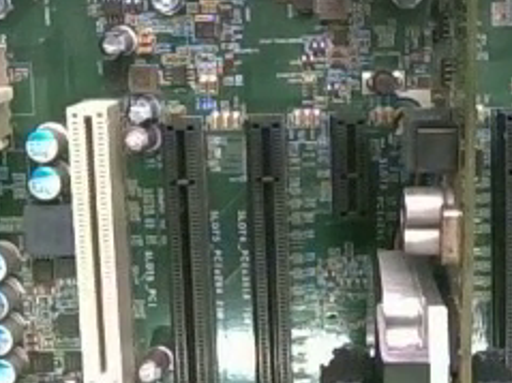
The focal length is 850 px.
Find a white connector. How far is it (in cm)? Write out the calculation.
Position in the image: (93, 120)
Endpoints: (78, 280), (131, 277)
Span in the image = √((131 - 78)² + (280 - 277)²) = 53 px
True span ≈ 1.3 cm
Distance from the camera = focal length · true span / span in the image = 850 · 1.3 / 53 = 20.8 cm
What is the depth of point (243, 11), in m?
0.211
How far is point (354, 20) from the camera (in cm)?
21.2
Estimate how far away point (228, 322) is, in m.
0.217
